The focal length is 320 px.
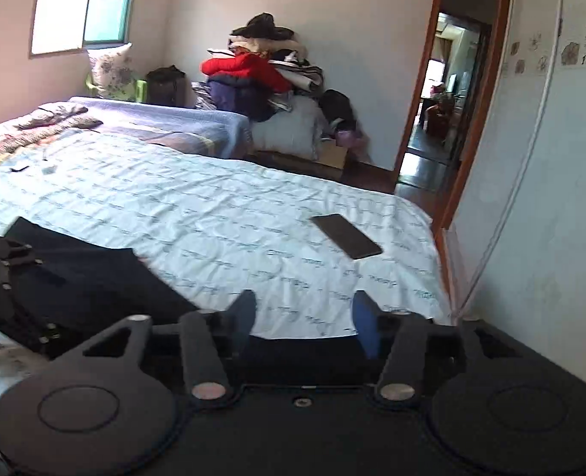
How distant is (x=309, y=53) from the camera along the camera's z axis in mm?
2428

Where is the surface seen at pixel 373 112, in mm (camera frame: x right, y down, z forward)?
(687, -1074, 2516)

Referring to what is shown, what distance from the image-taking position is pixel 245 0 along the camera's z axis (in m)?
2.336

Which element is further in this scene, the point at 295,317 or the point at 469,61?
the point at 469,61

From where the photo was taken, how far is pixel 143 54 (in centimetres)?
258.9

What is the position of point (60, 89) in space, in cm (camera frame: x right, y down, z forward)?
(-192.9, -118.5, 187.6)

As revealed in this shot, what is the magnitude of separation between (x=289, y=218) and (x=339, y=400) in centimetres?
62.0

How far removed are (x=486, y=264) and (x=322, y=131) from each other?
1776 mm

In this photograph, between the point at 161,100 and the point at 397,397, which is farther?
the point at 161,100

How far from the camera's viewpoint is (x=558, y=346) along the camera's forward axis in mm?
403

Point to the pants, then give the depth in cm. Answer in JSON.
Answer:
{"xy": [101, 274], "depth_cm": 42.0}

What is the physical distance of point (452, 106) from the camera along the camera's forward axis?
392.4cm

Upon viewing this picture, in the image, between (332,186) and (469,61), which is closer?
(332,186)

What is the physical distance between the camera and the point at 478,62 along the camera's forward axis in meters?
3.172

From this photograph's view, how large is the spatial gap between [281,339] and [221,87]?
2124 mm

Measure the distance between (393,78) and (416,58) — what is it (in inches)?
10.79

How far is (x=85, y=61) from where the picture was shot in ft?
6.527

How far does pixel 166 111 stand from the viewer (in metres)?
1.479
